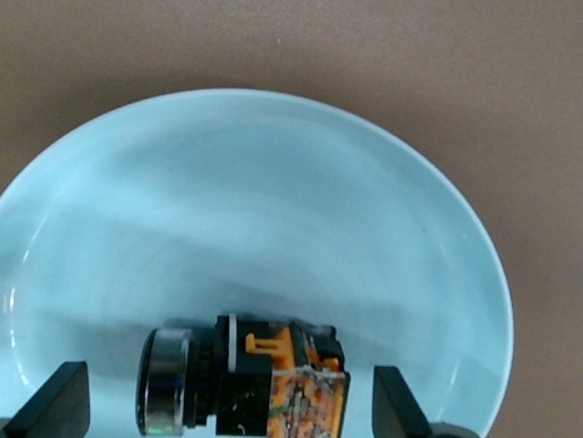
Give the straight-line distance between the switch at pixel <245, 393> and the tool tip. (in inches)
0.5 inches.

